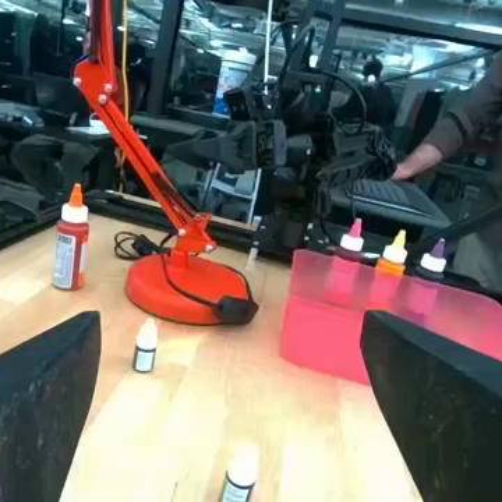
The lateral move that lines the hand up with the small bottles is 2 in to the left.
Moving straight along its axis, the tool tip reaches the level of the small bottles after 10 in.
